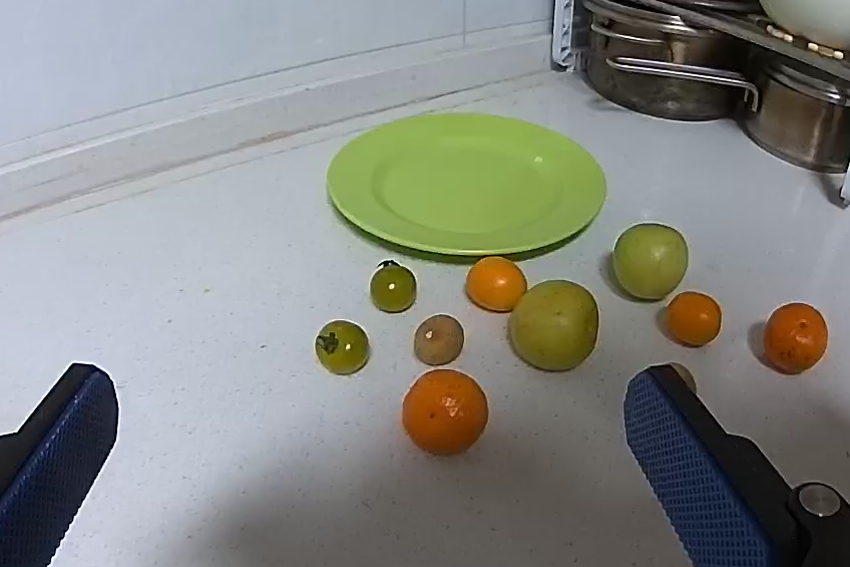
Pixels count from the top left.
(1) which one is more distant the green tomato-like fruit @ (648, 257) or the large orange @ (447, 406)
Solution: Looks like the green tomato-like fruit.
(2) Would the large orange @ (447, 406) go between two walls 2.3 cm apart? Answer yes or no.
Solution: No.
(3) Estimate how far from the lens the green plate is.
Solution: Roughly 49.3 cm.
